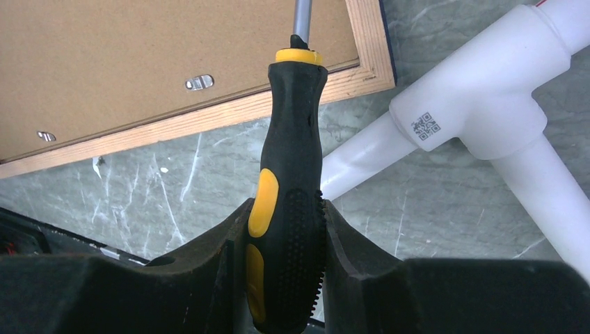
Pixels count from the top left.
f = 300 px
Q1. Distance of the screwdriver seen at (x=292, y=139) relative to the spot at (x=504, y=204)? Report lengths in millimeters.
A1. 148

Q2. Estimate depth: the spot at (x=325, y=194). Report lengths in millimeters.
A2. 186

Q3. The spot at (x=204, y=191) — depth? Report lengths in millimeters.
A3. 260

